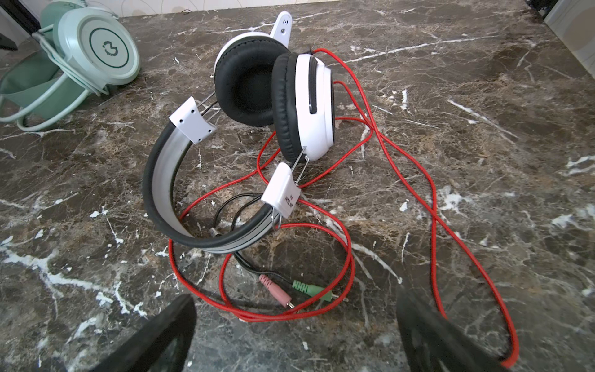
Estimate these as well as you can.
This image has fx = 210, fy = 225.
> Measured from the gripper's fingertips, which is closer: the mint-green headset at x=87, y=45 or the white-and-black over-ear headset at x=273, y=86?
white-and-black over-ear headset
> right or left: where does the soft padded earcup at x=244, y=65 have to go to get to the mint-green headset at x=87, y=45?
left
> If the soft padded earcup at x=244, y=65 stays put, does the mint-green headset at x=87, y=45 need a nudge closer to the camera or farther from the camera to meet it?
closer
